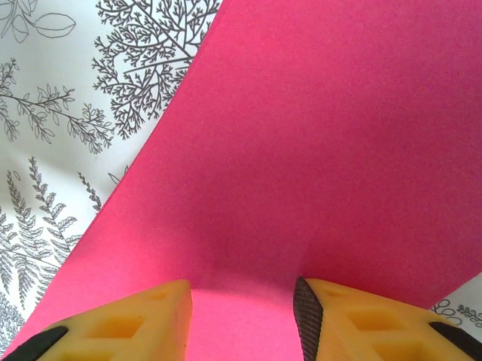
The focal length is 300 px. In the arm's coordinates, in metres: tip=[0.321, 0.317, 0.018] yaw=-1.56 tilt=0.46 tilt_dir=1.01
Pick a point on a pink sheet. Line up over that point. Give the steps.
Pink sheet: pixel (313, 150)
Going straight down, the gripper lands at: (252, 284)
Offset right in the picture ≈ 0.019 m
Offset up in the picture ≈ 0.045 m
Picture right, in the arm's axes = (cos(yaw), sin(yaw)) = (cos(-1.56), sin(-1.56)) = (0.011, -1.000)
Picture up, in the arm's axes = (-sin(yaw), cos(yaw)) = (1.000, 0.011)
Move = offset right × picture right + offset up × picture up = 0.019 × (0.011, -1.000) + 0.045 × (1.000, 0.011) = (0.045, -0.019) m
Goal = tip + move = (0.321, 0.317) + (0.045, -0.019) = (0.366, 0.298) m
Distance to move = √(0.045² + (-0.019)²) = 0.049 m
Lined up already (within 0.02 m)? 0.049 ≥ 0.02, so no
